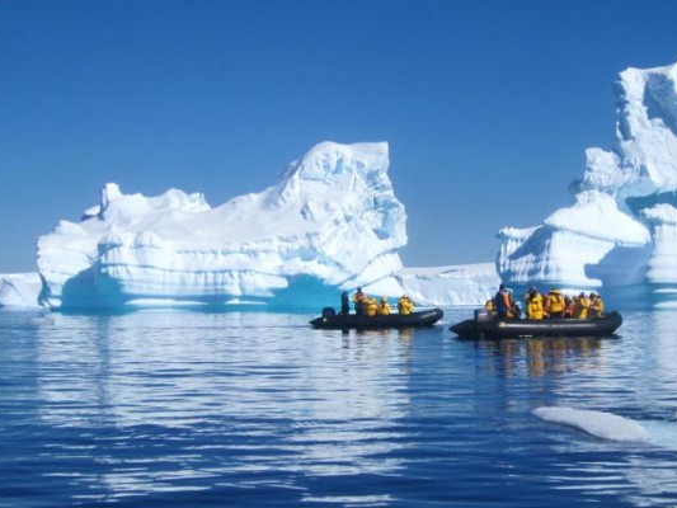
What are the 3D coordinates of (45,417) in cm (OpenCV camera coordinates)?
(-273, 152, 1015)

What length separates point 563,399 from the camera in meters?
10.9

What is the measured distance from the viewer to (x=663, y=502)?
582 centimetres

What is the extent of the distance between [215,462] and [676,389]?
21.7ft

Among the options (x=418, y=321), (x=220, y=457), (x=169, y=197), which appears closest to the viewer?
(x=220, y=457)

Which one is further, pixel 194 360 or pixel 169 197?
pixel 169 197

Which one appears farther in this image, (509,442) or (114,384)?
(114,384)

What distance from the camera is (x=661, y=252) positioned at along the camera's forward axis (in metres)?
43.1

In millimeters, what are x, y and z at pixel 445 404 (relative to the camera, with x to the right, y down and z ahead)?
(1062, 1499, 10637)

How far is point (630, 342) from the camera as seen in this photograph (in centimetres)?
2191

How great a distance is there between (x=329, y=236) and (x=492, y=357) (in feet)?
117

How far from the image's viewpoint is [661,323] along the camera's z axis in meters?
32.7

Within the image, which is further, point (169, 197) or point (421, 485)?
point (169, 197)

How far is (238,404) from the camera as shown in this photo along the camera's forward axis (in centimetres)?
1095

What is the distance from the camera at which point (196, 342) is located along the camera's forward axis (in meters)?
24.7

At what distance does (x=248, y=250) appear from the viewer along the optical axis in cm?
5280

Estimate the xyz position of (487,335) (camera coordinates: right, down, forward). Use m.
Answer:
(3.16, 1.74, 22.66)

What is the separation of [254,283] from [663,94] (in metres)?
21.3

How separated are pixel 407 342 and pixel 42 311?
51.5 m

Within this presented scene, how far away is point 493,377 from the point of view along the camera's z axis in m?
13.6

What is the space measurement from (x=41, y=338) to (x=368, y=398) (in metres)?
18.3

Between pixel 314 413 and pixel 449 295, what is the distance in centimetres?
6563

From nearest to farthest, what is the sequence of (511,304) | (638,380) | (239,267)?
(638,380), (511,304), (239,267)
